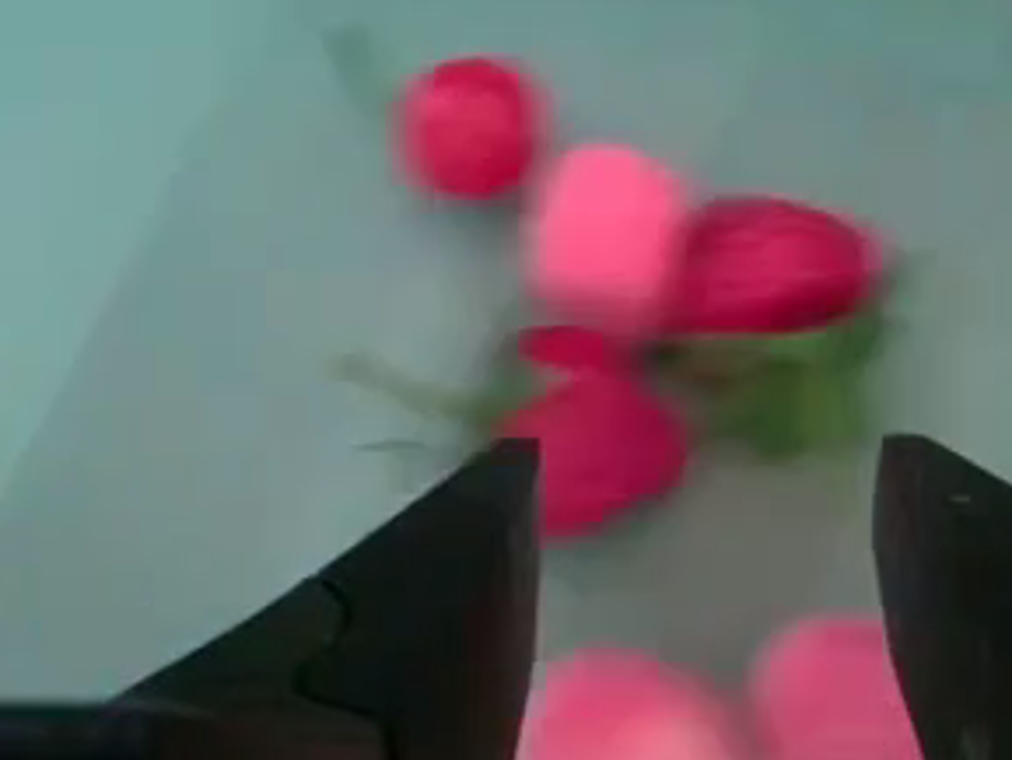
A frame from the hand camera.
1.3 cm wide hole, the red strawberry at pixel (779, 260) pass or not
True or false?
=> false
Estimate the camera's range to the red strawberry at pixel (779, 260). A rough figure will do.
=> It's roughly 16 cm from the lens.
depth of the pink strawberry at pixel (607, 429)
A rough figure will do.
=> Close to 16 cm.
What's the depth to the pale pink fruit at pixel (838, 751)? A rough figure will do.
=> It's 14 cm away.
